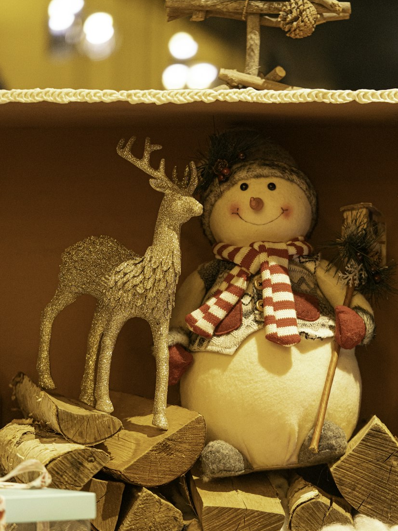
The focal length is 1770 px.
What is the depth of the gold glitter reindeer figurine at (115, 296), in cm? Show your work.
Edge pixels: (147, 139), (102, 412)
True size ~ 37.5 cm
Apparent size = sqrt((147 - 102)**2 + (412 - 139)**2) = 277 px
Distance from the camera = focal length * true size / apparent size = 1770 * 37.5 / 277 = 239.6 cm
